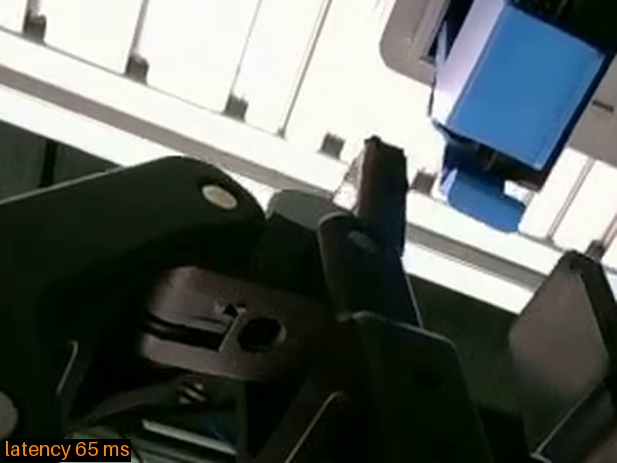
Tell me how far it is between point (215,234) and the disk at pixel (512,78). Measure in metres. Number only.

0.082

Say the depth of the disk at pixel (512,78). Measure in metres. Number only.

0.161

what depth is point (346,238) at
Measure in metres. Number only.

0.115

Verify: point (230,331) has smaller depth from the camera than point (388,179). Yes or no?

yes

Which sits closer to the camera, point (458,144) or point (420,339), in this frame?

point (420,339)

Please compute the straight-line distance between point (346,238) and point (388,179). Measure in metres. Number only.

0.027

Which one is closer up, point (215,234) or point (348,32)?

point (215,234)

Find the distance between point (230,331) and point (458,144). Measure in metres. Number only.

0.086

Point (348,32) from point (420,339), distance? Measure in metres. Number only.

0.238

